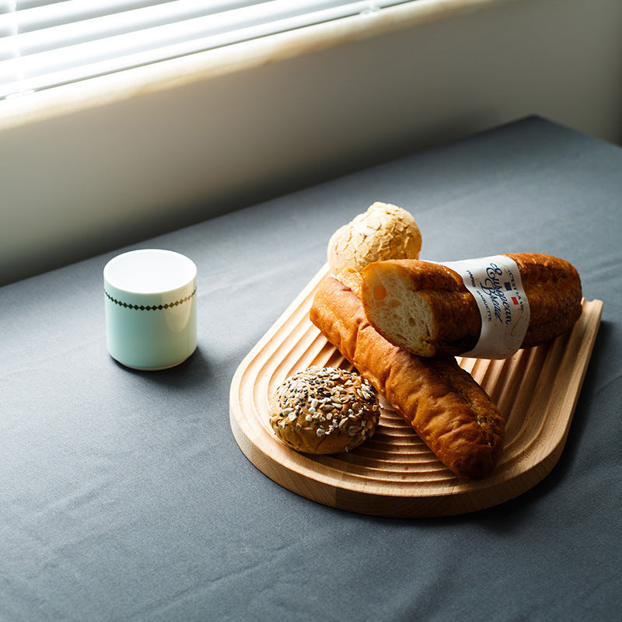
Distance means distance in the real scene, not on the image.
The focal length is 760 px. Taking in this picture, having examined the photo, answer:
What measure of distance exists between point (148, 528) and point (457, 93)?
4.37 feet

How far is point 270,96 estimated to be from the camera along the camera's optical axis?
1437 millimetres

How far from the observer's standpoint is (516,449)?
833 millimetres

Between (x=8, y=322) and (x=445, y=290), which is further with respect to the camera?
(x=8, y=322)

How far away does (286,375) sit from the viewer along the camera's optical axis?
939 millimetres

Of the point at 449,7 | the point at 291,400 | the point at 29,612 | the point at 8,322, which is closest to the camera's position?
the point at 29,612

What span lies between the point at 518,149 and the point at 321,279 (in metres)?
0.71

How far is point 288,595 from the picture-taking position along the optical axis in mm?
688

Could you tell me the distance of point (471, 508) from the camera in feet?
2.56

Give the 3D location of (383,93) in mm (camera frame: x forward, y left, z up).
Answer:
(1618, -155, 463)

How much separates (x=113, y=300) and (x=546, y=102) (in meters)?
1.48

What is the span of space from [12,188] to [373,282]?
0.65m

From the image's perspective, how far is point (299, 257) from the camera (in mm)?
1260

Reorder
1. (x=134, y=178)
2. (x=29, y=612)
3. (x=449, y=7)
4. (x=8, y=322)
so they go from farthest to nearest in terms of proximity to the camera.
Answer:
(x=449, y=7) > (x=134, y=178) > (x=8, y=322) > (x=29, y=612)

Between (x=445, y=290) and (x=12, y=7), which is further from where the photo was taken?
(x=12, y=7)

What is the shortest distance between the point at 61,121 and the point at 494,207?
775 millimetres

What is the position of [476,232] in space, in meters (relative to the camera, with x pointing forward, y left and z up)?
(1.34, -0.29, 0.14)

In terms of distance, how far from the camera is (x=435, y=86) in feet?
5.58

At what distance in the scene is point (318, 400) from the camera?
0.81 m

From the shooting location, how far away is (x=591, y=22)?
1947 millimetres

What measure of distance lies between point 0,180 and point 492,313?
2.55ft

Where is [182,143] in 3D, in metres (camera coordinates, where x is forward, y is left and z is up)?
(1.36, 0.23, 0.30)

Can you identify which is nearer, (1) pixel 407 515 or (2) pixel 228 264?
(1) pixel 407 515
